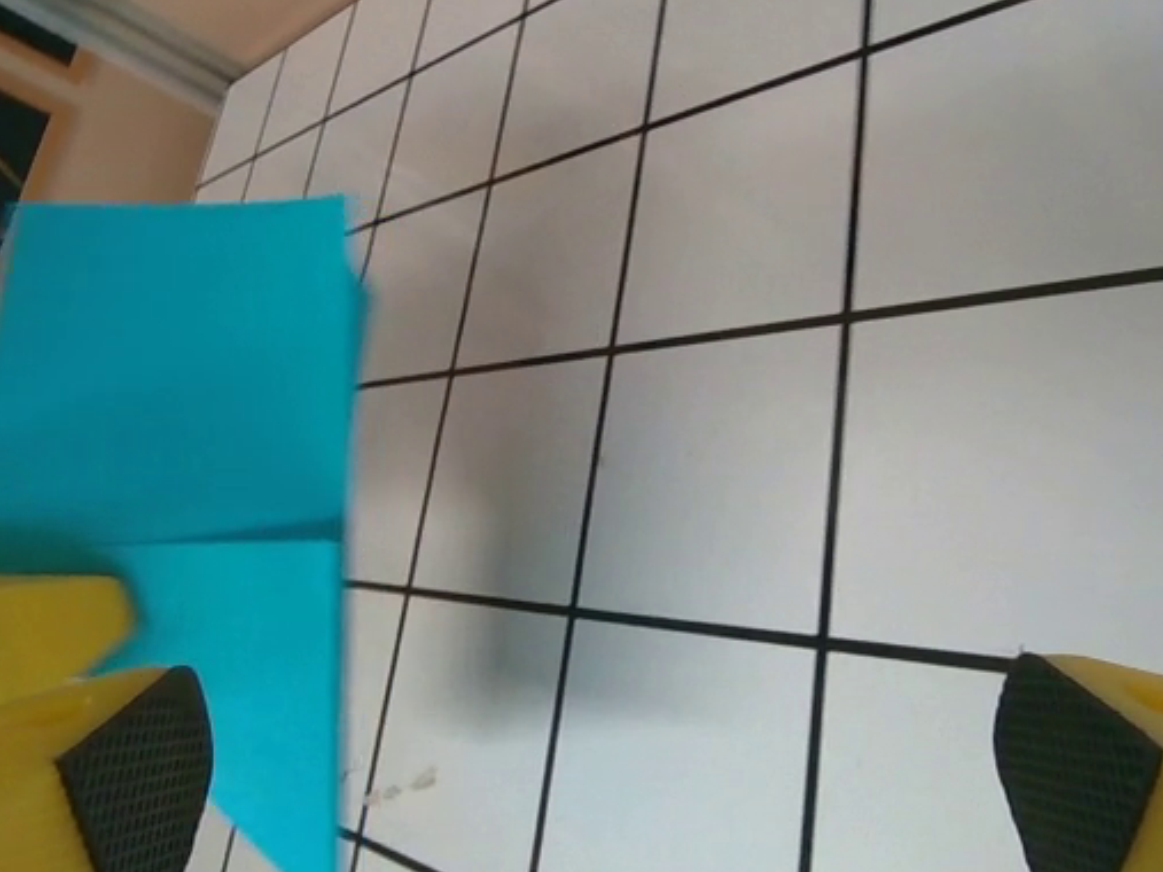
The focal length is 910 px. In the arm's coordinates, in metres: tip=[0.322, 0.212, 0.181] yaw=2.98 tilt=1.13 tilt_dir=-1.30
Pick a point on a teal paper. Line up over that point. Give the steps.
Teal paper: pixel (173, 377)
Spot straight below the gripper: (1104, 786)
Error right in the image ≈ -0.155 m
Error up in the image ≈ 0.100 m
Image right, in the arm's axes = (cos(yaw), sin(yaw)) = (cos(2.98), sin(2.98)) = (-0.987, 0.161)
Image up, in the arm's axes = (-sin(yaw), cos(yaw)) = (-0.161, -0.987)
Move = error right × image right + error up × image up = -0.155 × (-0.987, 0.161) + 0.100 × (-0.161, -0.987) = (0.137, -0.124) m
Goal = tip + move = (0.322, 0.212) + (0.137, -0.124) = (0.459, 0.088) m
Distance to move = √(0.137² + (-0.124)²) = 0.185 m
Lined up before moving (within 0.02 m)? 0.185 ≥ 0.02, so no
